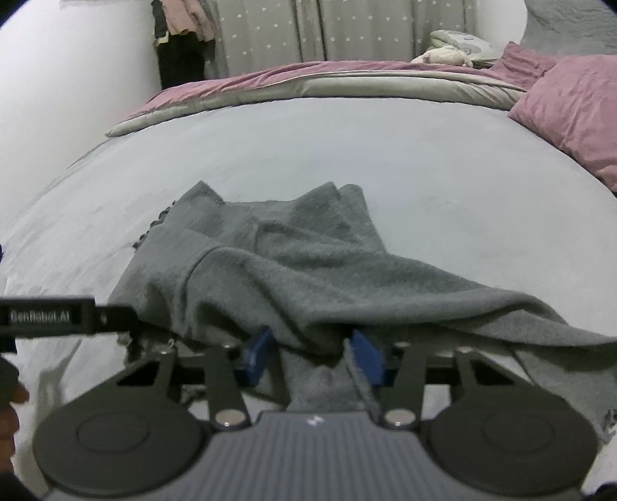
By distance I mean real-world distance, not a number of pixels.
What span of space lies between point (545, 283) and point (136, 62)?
2714mm

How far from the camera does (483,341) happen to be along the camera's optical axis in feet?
0.51

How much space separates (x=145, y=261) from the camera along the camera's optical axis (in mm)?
198

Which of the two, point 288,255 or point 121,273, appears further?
point 121,273

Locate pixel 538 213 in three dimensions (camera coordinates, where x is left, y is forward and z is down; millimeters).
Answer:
(-282, 276, -65)

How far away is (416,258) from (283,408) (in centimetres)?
16.9

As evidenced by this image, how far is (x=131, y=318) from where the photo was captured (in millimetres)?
162

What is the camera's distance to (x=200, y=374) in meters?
0.08

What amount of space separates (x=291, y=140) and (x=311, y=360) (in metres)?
0.47

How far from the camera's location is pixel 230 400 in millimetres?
64

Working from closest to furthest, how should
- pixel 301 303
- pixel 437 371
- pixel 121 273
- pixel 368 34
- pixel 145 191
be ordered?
pixel 437 371
pixel 301 303
pixel 121 273
pixel 145 191
pixel 368 34

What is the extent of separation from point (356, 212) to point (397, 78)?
754 millimetres

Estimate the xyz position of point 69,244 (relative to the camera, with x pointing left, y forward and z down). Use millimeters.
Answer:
(410, 347, -34)

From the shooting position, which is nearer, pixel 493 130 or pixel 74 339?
pixel 74 339

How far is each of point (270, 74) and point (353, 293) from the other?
3.313ft

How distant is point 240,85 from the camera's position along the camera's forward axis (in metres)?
0.88

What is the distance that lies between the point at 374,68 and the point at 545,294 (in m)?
0.90

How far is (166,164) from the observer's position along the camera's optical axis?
0.53 m

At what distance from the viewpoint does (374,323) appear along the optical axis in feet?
0.48

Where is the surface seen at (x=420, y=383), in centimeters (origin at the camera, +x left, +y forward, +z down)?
(-2.9, 7.1, 3.3)

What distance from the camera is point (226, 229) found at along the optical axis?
0.762ft

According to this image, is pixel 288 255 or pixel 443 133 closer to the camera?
pixel 288 255

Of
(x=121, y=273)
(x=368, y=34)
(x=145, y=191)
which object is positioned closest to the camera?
(x=121, y=273)
